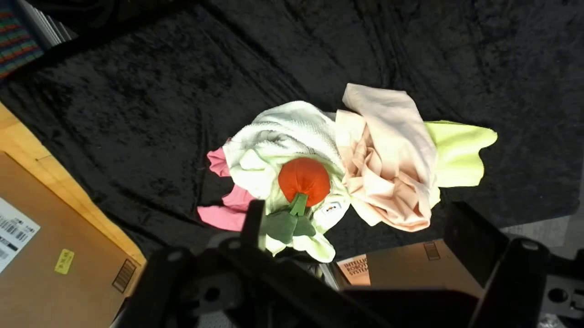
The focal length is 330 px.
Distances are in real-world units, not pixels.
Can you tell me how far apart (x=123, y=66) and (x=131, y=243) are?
46.7cm

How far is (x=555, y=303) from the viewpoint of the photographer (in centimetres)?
11.3

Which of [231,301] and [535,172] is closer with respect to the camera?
[231,301]

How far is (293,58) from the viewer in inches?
20.54

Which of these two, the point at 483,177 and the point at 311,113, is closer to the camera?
the point at 311,113

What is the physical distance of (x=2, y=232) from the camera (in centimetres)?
61.4

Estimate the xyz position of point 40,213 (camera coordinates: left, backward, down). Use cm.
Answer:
(51.8, -68.5, 9.6)

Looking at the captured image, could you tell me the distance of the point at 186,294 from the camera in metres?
0.10

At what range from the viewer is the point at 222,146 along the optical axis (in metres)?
0.58

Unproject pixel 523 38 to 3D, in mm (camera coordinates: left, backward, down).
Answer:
(-327, -478, -183)

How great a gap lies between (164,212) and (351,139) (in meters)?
0.47

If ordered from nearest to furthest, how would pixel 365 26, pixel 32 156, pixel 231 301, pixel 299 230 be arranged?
pixel 231 301, pixel 365 26, pixel 299 230, pixel 32 156

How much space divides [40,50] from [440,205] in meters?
1.58

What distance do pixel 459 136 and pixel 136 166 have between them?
60.5cm

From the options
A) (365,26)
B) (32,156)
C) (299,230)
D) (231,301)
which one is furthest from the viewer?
(32,156)

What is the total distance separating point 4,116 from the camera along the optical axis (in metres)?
0.63

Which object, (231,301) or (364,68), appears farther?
(364,68)

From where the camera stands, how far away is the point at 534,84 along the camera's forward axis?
51.8 centimetres

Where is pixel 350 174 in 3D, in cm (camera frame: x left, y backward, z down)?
(-8.7, -52.0, 1.3)

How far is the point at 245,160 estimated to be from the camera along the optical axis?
1.793ft

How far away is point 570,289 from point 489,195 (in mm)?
624

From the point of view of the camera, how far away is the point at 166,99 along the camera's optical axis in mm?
583

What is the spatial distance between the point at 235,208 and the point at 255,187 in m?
0.14
